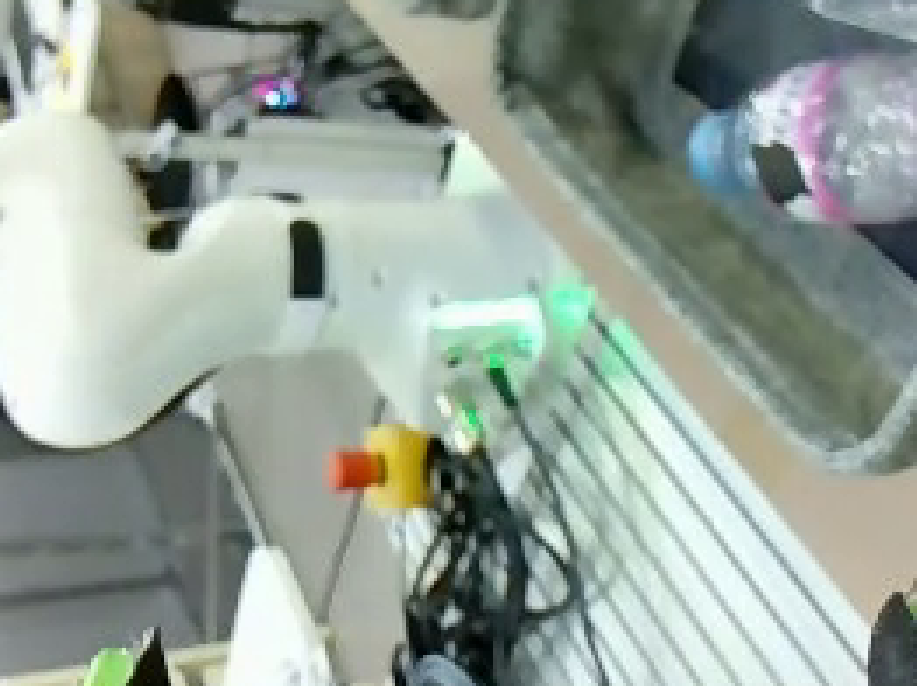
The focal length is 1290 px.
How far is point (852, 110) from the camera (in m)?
0.40
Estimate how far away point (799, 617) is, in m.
0.70
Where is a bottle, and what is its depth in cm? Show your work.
Location: (876, 134)
Edge pixels: (869, 54), (875, 222)
Span in pixels = sqrt((875 - 869)^2 + (222 - 54)^2) = 168 px
True span ≈ 5.5 cm
Depth = focal length * true span / span in pixels = 1290 * 5.5 / 168 = 42.2 cm
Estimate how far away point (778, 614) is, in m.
0.72
